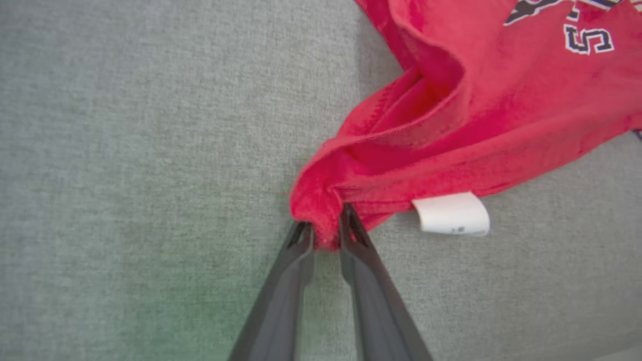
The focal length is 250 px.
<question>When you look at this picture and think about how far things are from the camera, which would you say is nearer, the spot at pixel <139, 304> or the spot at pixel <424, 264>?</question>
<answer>spot at pixel <139, 304></answer>
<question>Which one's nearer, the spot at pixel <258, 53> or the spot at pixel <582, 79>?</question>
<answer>spot at pixel <258, 53></answer>
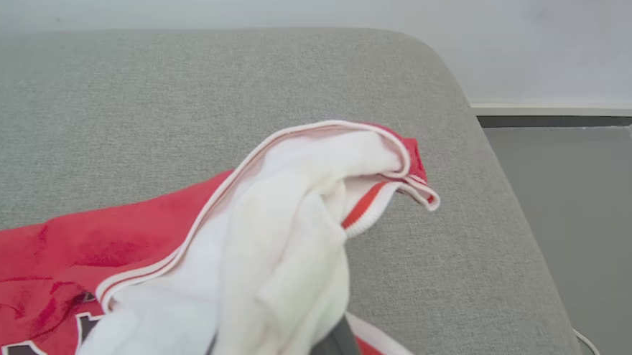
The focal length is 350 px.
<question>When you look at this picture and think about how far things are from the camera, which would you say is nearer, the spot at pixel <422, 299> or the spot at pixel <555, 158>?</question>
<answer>spot at pixel <422, 299></answer>
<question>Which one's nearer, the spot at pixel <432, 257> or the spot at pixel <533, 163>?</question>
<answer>spot at pixel <432, 257></answer>
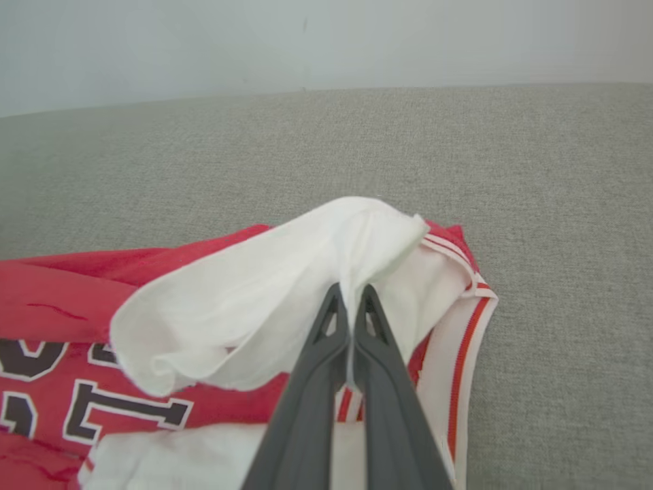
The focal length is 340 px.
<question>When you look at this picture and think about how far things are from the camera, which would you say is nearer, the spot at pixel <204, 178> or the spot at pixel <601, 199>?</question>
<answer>spot at pixel <601, 199></answer>
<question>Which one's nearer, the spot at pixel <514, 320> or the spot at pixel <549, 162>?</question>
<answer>spot at pixel <514, 320></answer>
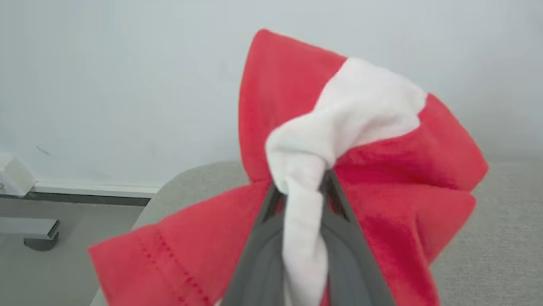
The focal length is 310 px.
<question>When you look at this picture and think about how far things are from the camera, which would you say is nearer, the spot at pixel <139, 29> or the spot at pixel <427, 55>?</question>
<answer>spot at pixel <427, 55></answer>
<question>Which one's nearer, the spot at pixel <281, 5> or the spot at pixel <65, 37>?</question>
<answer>spot at pixel <281, 5></answer>
